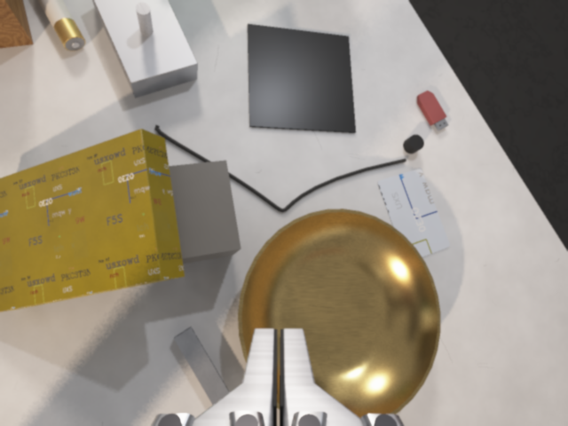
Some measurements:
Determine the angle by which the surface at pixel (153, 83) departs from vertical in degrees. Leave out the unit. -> 0
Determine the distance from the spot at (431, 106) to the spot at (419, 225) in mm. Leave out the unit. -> 132
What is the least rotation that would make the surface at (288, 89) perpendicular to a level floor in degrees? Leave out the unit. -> 90
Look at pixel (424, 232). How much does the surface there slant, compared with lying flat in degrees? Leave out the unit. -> 0
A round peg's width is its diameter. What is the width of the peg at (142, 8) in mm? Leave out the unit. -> 11
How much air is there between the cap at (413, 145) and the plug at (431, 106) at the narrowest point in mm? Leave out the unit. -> 27
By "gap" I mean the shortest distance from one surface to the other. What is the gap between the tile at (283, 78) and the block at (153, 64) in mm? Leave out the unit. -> 49
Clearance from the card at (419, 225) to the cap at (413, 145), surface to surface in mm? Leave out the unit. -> 17
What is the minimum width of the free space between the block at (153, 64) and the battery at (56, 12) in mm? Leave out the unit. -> 19
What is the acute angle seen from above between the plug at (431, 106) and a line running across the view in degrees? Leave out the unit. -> 60
